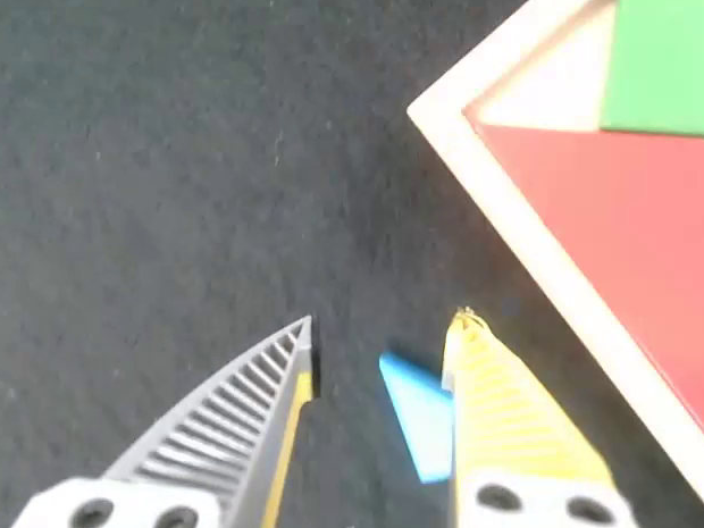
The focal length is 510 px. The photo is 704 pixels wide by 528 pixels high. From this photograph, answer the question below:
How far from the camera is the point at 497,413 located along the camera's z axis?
0.10m

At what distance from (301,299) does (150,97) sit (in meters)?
0.10

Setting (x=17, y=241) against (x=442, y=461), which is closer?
(x=442, y=461)

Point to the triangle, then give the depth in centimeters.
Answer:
(419, 426), 15.9 centimeters

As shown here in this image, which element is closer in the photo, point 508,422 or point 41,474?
point 508,422

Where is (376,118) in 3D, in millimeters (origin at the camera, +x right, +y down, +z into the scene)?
(8, -46, 160)

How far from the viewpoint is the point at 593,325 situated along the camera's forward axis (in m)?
0.14

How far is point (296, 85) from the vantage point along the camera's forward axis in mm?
171

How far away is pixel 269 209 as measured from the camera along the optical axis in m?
0.18

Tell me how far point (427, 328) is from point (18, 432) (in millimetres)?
208

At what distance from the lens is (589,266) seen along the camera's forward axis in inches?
5.33

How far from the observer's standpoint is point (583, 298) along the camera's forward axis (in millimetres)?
137

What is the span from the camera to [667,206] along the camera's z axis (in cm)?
12.8

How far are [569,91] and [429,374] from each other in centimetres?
9.0

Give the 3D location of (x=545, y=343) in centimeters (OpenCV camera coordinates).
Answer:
(5.5, 2.3, 14.6)

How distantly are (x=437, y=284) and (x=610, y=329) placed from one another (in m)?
0.05

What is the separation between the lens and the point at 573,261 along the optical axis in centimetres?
13.7

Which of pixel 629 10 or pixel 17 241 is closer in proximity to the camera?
pixel 629 10
